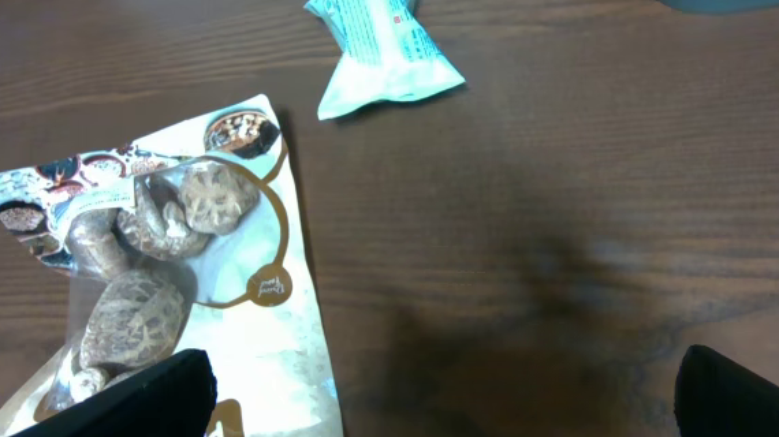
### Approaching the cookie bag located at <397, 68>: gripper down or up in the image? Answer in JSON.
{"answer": "up"}

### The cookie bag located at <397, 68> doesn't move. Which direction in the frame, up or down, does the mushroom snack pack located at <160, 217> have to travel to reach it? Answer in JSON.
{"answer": "up"}

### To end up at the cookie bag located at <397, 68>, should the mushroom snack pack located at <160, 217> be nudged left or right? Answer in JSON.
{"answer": "right"}

